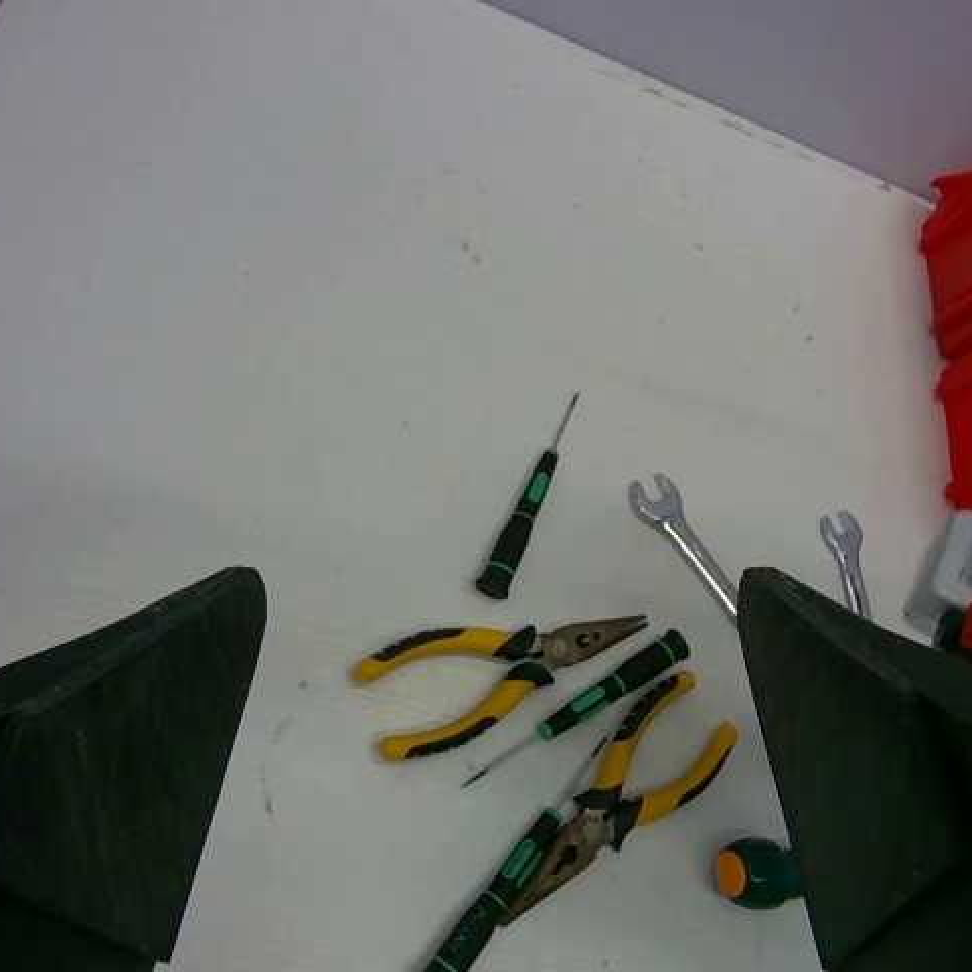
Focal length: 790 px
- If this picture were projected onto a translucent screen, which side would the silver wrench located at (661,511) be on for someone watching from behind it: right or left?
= left
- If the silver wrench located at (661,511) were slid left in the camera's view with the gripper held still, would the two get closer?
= yes
